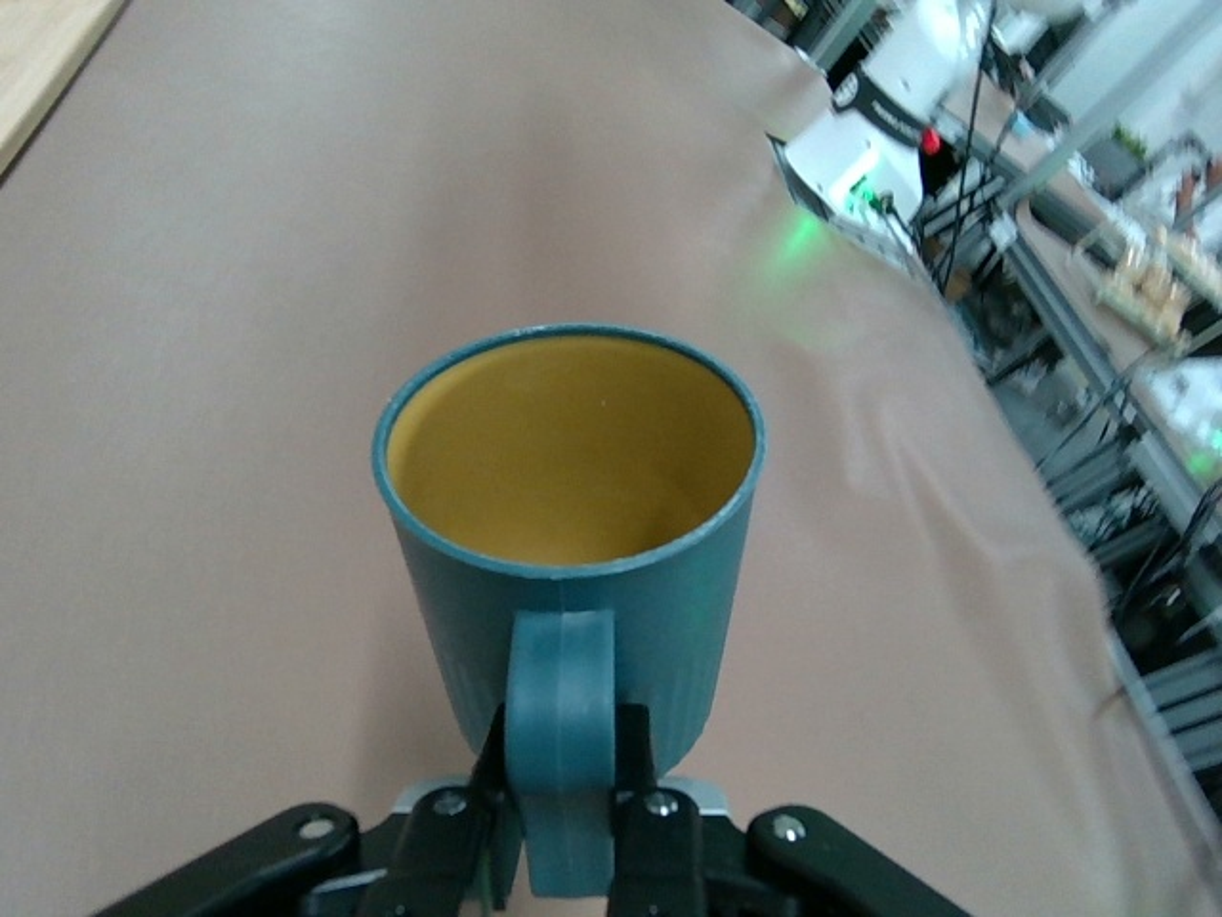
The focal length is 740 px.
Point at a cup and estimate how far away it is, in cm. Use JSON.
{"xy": [566, 469], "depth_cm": 17.8}
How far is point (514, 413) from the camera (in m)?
0.167
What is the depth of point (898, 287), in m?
0.807
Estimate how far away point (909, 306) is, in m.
0.791
